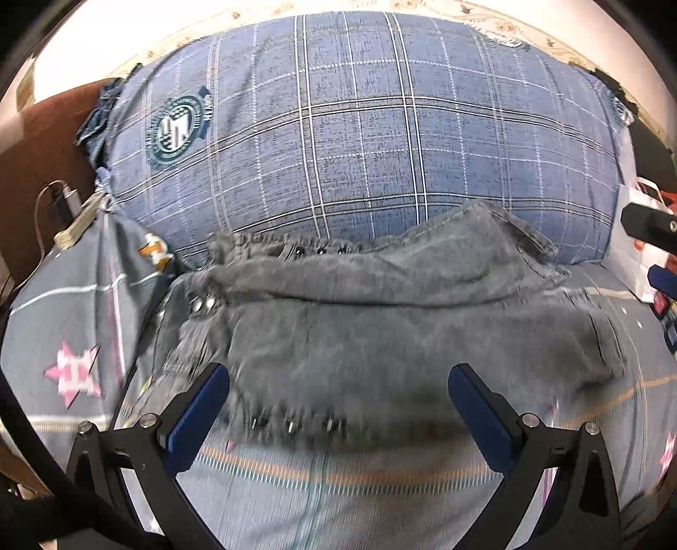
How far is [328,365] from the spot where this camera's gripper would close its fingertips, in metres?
0.13

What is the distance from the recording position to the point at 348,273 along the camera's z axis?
0.980ft

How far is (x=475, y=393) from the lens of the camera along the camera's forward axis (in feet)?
0.27

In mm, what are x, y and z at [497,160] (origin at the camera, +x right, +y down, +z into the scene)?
(265, -211, 328)

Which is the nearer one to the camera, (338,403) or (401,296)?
(338,403)

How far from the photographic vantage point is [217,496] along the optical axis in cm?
16.1

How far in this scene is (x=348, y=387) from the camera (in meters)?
0.23

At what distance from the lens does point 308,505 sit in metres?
0.16

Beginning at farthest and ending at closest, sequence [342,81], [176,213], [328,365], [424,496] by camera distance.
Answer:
1. [176,213]
2. [342,81]
3. [328,365]
4. [424,496]

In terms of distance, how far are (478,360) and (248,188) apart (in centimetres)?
39.9

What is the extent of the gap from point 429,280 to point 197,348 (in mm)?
282

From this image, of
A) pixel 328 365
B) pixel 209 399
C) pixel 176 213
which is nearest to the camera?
pixel 209 399

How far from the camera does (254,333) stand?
0.918 ft

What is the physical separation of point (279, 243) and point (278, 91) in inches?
9.92

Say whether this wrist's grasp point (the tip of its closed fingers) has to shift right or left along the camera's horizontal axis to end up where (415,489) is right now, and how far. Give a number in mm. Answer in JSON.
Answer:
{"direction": "right", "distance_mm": 66}

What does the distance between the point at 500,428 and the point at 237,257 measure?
41.6cm

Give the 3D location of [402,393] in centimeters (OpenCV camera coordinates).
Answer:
(6.2, 9.8, 22.4)

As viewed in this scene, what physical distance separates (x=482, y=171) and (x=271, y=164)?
13.21 inches

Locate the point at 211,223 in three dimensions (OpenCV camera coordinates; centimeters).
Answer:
(-21.5, -11.3, 40.1)

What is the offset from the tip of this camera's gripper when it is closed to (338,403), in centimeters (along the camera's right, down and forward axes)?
(0.2, 6.6, 8.2)

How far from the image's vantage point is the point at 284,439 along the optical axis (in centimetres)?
19.3

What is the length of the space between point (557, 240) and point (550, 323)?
0.24m

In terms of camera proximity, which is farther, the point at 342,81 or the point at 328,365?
the point at 342,81

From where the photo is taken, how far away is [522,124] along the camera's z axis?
0.963ft

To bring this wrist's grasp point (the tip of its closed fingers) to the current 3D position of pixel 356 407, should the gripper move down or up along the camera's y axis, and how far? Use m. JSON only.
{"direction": "down", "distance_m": 0.068}

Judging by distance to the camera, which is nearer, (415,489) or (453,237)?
(415,489)

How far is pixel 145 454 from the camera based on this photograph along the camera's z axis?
0.05 m
